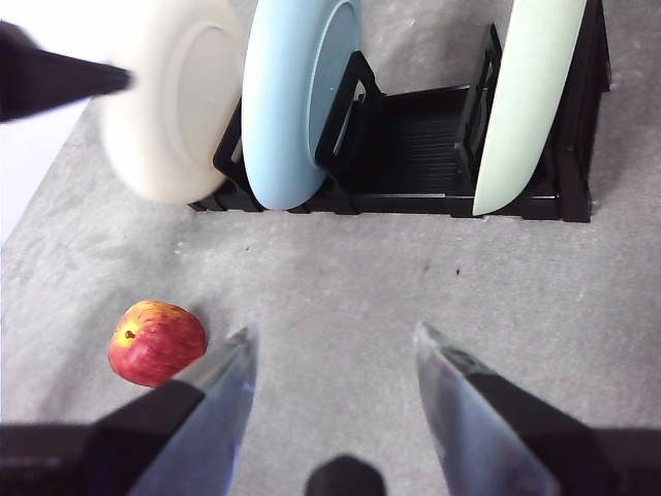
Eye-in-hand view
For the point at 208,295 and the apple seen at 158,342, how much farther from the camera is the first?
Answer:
78 mm
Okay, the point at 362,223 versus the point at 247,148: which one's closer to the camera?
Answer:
the point at 247,148
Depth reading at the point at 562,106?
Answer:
252 mm
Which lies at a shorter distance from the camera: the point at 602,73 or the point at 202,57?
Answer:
the point at 602,73
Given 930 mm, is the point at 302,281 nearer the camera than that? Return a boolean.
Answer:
true
